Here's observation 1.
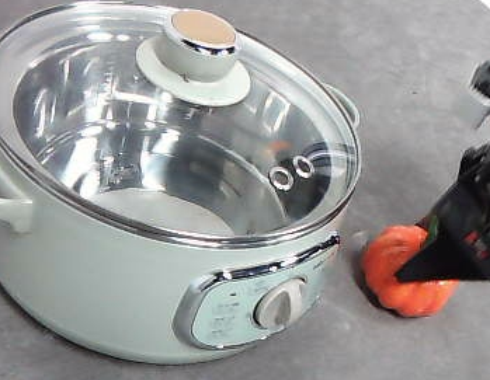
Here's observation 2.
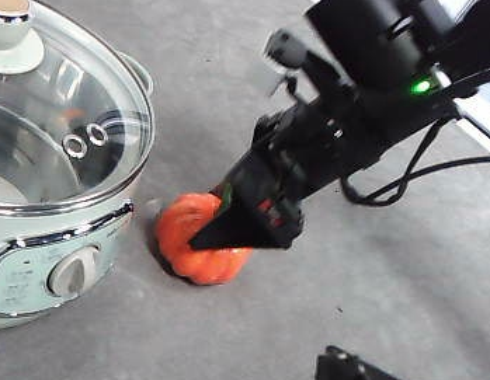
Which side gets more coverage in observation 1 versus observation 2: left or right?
left
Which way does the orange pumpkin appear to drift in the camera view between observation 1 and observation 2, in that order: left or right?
left
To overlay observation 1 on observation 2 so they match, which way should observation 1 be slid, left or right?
left
